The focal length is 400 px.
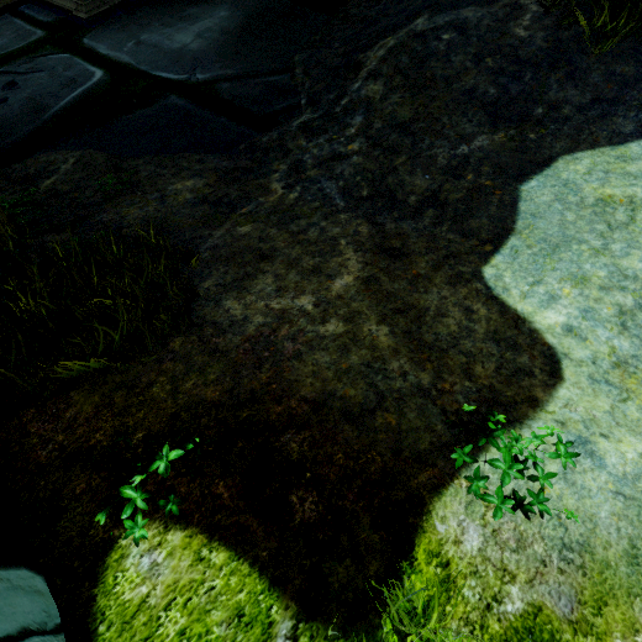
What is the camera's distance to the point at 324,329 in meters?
2.74

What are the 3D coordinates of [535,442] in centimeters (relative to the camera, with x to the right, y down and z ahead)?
(110, 62, 195)

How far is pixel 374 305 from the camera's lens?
2845mm

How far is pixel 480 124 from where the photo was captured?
3863 mm

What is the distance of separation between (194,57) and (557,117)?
17.5 ft

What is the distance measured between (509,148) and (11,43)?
886 cm

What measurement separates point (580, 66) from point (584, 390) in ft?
11.4

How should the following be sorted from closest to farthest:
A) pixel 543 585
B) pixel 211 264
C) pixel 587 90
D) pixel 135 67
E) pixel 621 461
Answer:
1. pixel 543 585
2. pixel 621 461
3. pixel 211 264
4. pixel 587 90
5. pixel 135 67

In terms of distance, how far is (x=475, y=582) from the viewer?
5.35ft

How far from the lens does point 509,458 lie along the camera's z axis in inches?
74.0

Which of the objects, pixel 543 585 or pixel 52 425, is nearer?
pixel 543 585

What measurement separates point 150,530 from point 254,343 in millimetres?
1218

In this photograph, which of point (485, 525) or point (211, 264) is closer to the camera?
point (485, 525)

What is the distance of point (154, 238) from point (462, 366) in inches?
105

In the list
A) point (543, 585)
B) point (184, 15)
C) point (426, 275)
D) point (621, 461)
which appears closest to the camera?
point (543, 585)

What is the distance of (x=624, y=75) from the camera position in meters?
3.66

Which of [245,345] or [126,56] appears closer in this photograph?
[245,345]

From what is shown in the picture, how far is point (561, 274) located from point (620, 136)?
181cm

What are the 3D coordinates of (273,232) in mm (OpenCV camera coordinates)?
(-421, -797, 3605)

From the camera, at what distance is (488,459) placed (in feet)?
6.21

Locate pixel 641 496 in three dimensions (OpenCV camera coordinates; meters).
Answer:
(1.55, 0.85, 1.81)

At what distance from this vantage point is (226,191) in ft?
13.6

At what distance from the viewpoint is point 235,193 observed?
4.12 m
